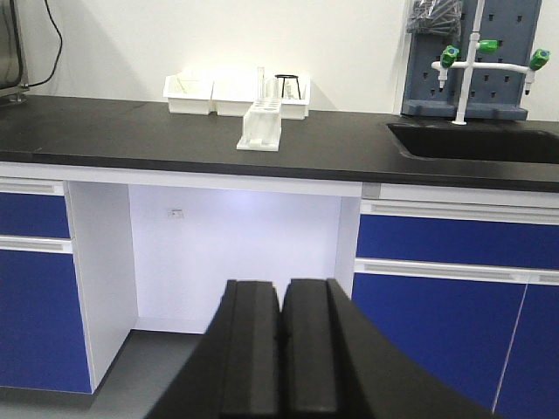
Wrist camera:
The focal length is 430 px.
- Which is closer to the camera if you compare the spot at (162, 66) and the spot at (249, 116)?
= spot at (249, 116)
- how far is the spot at (249, 116) from the spot at (447, 89) in real life
(in centimeters) A rough figure will do. Digits only.
= 85
- I'd like to know which is nearer the camera: the spot at (72, 97) or the spot at (232, 222).
= spot at (232, 222)
- Which object, the spot at (527, 395) or the spot at (447, 89), has more distance to the camera?
= spot at (447, 89)
